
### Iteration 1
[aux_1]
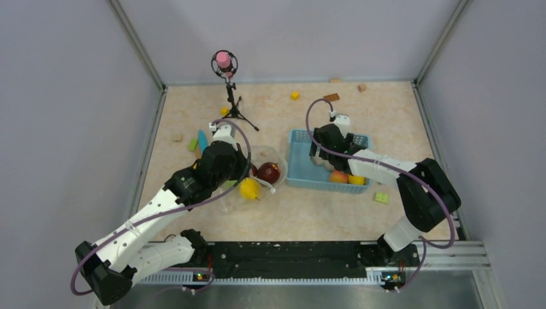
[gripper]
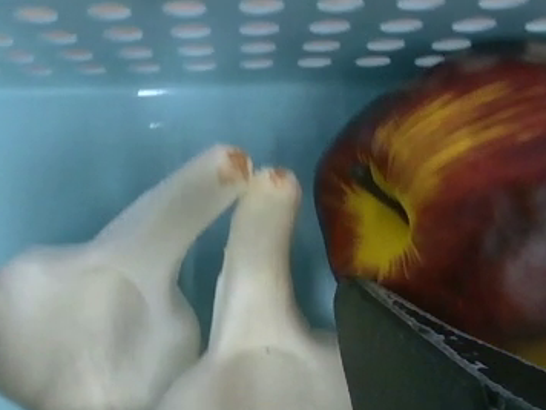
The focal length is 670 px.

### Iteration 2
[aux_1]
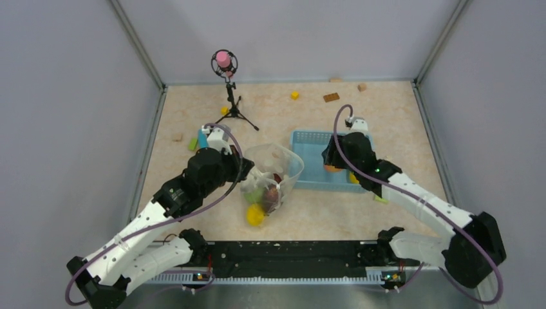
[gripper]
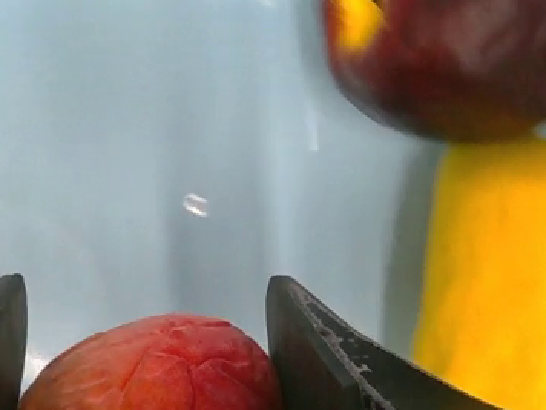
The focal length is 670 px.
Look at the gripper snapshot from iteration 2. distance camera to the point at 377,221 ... 23.9 cm.
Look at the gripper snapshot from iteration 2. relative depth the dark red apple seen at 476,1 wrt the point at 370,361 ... 7.3 cm.
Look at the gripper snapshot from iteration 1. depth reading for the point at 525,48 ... 14.4 cm.
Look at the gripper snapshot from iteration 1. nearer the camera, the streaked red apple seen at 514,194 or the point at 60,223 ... The streaked red apple seen at 514,194.
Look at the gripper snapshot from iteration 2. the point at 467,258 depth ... 19.4 cm.
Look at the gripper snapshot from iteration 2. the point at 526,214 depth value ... 19.1 cm.
